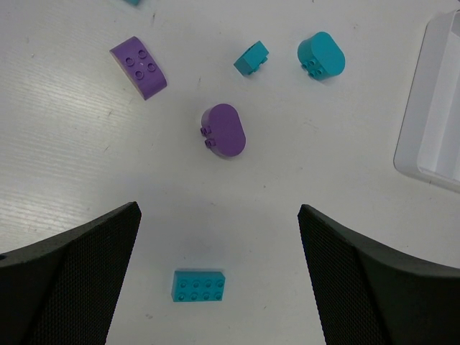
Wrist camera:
Scrolling through this picture from its lower end, which of the teal brick at column 198, row 284 or the purple curved brick at column 140, row 67 do you come across first? The teal brick
Someone facing the camera is told to glance toward the purple curved brick at column 140, row 67. With 12 o'clock straight ahead, should they glance nearer 9 o'clock or 3 o'clock? 3 o'clock
